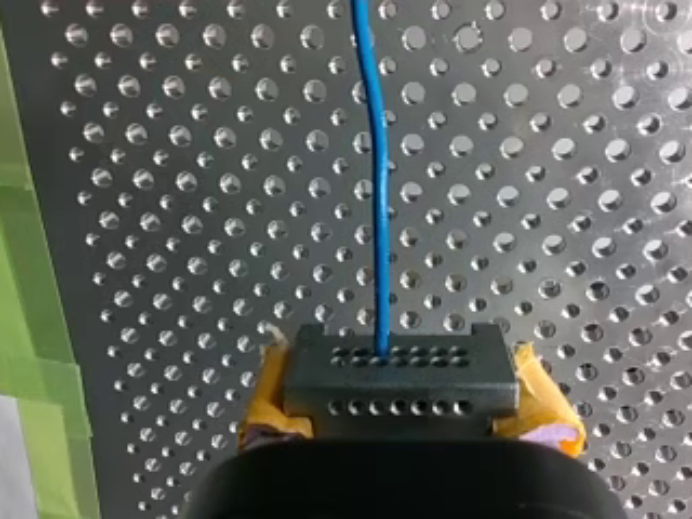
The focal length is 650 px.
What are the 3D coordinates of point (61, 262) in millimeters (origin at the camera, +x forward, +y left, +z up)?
(323, 136, -2)

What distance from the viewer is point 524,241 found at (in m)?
0.270

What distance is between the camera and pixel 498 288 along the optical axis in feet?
0.930

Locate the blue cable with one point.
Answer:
(381,217)

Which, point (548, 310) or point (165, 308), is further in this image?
point (165, 308)

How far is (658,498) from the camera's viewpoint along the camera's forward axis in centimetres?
30.3

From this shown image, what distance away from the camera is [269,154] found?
0.280 m

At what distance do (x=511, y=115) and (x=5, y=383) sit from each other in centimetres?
29.6

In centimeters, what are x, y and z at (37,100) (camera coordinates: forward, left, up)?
(29.4, 13.3, 6.8)

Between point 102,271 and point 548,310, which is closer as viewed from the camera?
point 548,310

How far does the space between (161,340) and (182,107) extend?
0.385ft

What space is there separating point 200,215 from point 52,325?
10.6 cm

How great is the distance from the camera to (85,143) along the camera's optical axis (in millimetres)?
297

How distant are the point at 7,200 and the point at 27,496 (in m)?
0.186

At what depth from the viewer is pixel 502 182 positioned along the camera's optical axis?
0.862 feet

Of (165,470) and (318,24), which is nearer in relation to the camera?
(318,24)

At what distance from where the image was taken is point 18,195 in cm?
31.4

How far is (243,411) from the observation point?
0.336m
